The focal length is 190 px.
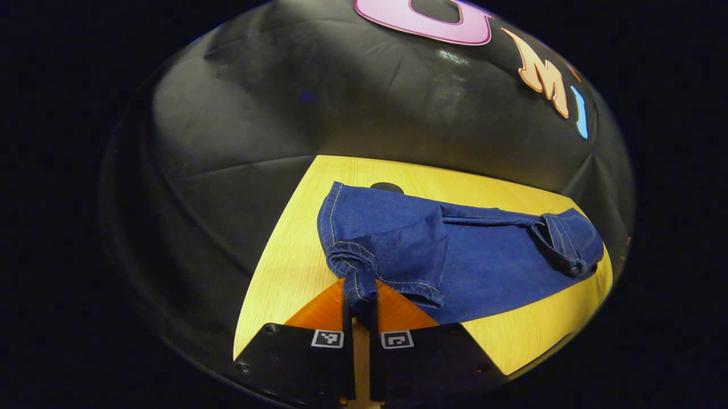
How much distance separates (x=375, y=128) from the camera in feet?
1.096

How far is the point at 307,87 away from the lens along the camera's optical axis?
0.847ft

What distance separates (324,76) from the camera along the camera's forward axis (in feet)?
0.793

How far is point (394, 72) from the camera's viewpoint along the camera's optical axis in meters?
0.234

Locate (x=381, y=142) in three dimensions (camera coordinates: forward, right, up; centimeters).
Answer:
(36.3, 3.8, 15.9)

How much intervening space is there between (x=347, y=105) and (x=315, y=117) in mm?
69

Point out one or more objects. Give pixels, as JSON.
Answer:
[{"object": "jeans", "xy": [472, 255]}, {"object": "table", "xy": [284, 266]}]

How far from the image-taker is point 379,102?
0.940 feet

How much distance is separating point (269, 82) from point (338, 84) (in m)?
0.141

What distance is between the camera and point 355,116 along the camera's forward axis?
312mm

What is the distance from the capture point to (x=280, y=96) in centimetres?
26.5

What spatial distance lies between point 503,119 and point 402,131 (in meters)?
0.259

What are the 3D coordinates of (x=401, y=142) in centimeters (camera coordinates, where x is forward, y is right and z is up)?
(36.2, 8.1, 16.1)

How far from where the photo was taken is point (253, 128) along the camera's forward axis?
12.20 inches

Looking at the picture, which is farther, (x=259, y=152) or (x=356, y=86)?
(x=259, y=152)

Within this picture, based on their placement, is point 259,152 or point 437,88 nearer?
point 437,88

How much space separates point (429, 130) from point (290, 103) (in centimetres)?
29.0
